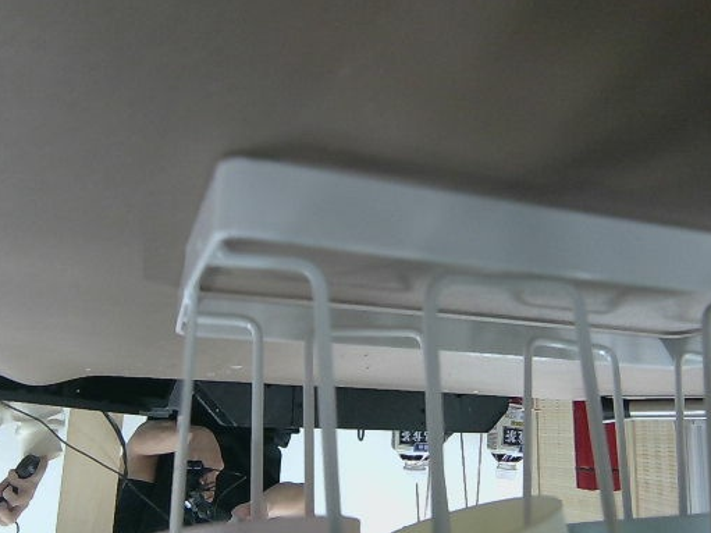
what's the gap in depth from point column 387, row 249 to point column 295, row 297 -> Point column 295, row 297 is farther from the camera than point column 387, row 249 by 4.6 inches.
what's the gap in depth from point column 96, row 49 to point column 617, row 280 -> Point column 617, row 280 is farther from the camera than point column 96, row 49 by 2.0 inches.
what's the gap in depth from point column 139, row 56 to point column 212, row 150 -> Point column 212, row 150 is farther from the camera than point column 139, row 56 by 1.1 inches.
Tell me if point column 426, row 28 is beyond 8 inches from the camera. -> No
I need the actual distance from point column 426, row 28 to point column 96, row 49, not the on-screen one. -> The distance separating point column 426, row 28 and point column 96, row 49 is roughly 1.7 inches.
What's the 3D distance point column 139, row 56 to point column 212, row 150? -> Taking depth into account, point column 139, row 56 and point column 212, row 150 are 1.2 inches apart.
